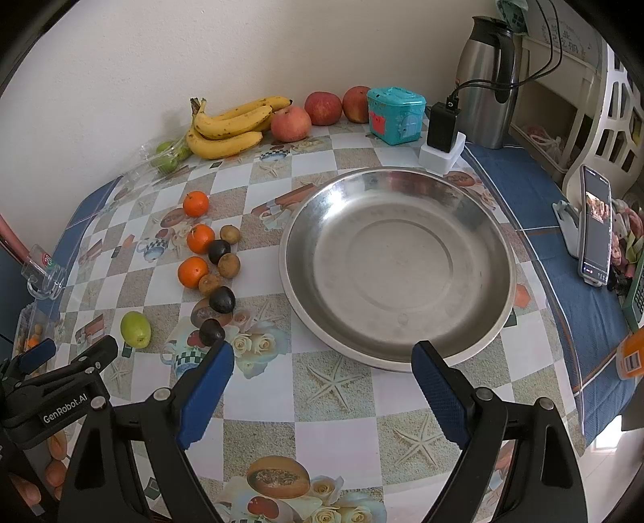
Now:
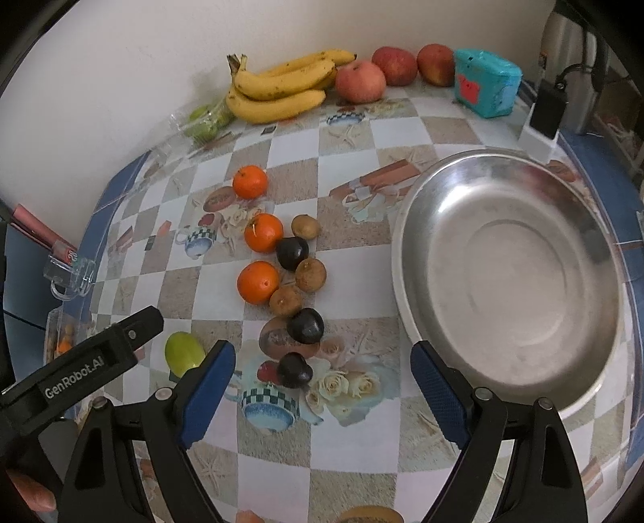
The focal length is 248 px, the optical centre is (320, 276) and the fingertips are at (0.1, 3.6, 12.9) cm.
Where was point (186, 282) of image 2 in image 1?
[142, 279]
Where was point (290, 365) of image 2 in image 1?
[208, 326]
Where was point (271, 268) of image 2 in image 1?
[202, 261]
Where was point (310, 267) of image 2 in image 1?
[228, 258]
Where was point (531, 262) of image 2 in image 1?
[415, 250]
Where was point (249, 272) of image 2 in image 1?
[186, 263]
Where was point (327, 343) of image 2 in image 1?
[238, 315]
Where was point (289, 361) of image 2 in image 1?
[207, 325]
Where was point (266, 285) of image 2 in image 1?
[197, 271]
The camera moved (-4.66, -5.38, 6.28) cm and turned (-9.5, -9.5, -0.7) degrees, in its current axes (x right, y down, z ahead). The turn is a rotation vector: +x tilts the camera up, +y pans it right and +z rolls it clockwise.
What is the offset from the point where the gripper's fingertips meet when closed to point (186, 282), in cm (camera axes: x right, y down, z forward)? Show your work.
Match in image 1: (142, 279)
Lens distortion: noticeable, but triangulation still works here
With the camera's turn undone = (142, 279) rotated by (9.5, 9.5, 0.7) degrees = (197, 237)
Disparity in y = 237 - 282 = -45 px
Pixels from centre = 237 - 276 = -39 px
Depth = (focal length × move down - pixels from centre × move ahead) / disparity = (248 × (-5.38) - (-39) × 6.28) / (-45) = (-1334.24 - (-244.92)) / (-45) = -1089.32 / (-45) = 24.2 cm
Right of the camera ≈ -14.6 cm
Down from the camera ≈ 0.6 cm
Offset = (right, down, depth) - fingertips = (-14.6, 0.6, 24.2) - (0.1, 3.6, 12.9) = (-14.7, -3.0, 11.3) cm
If I closed now, would that point be between the fingertips? no
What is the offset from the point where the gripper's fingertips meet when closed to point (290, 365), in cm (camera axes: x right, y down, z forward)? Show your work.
Match in image 1: (208, 326)
Lens distortion: small
With the camera's turn undone = (208, 326) rotated by (9.5, 9.5, 0.7) degrees = (256, 281)
Disparity in y = 281 - 365 = -84 px
Pixels from centre = 281 - 276 = 5 px
Depth = (focal length × move down - pixels from centre × move ahead) / disparity = (248 × (-5.38) - 5 × 6.28) / (-84) = (-1334.24 - 31.4) / (-84) = -1365.64 / (-84) = 16.3 cm
Right of the camera ≈ -2.1 cm
Down from the camera ≈ 6.1 cm
Offset = (right, down, depth) - fingertips = (-2.1, 6.1, 16.3) - (0.1, 3.6, 12.9) = (-2.2, 2.5, 3.4) cm
If I closed now, would that point be between the fingertips? no
